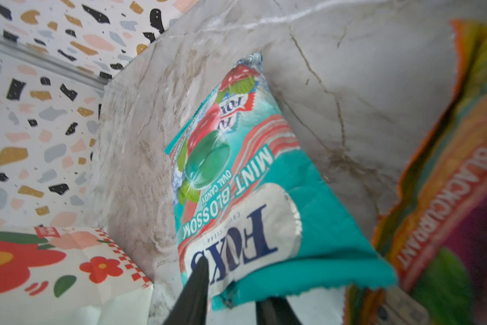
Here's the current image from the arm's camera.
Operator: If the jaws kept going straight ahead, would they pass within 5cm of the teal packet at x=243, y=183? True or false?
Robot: True
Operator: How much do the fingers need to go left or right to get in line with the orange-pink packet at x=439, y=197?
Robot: Right 6.8cm
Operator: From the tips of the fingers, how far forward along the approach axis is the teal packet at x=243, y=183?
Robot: 2.2cm
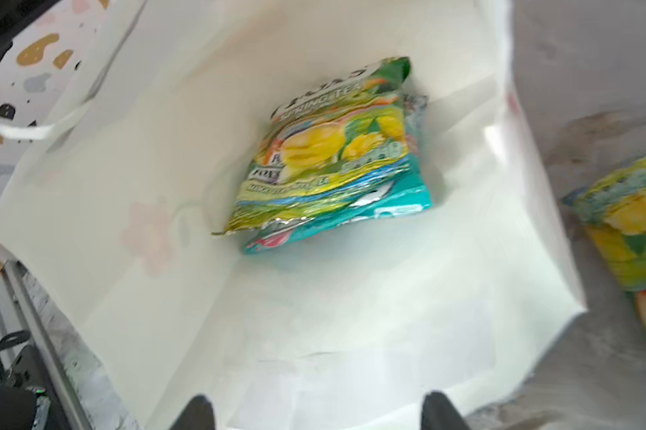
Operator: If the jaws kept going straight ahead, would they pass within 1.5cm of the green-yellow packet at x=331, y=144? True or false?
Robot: False
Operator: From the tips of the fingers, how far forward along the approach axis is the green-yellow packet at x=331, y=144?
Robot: 20.3cm
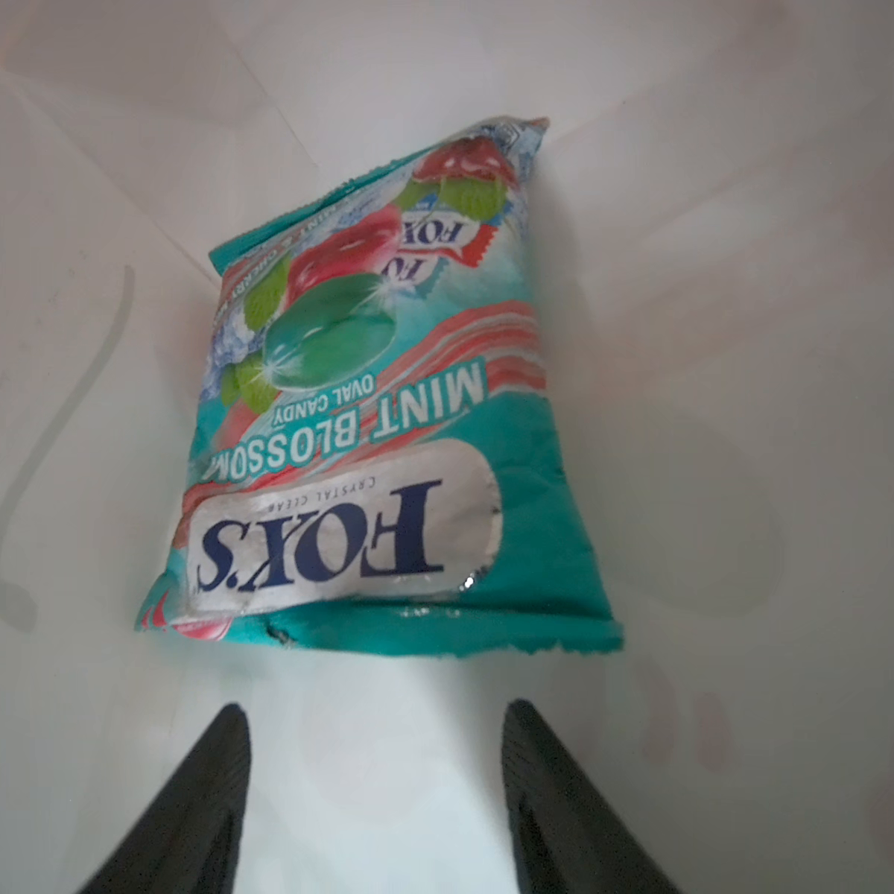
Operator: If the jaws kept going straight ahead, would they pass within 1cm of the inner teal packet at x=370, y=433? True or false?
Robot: False
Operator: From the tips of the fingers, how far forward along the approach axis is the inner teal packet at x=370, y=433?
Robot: 6.7cm
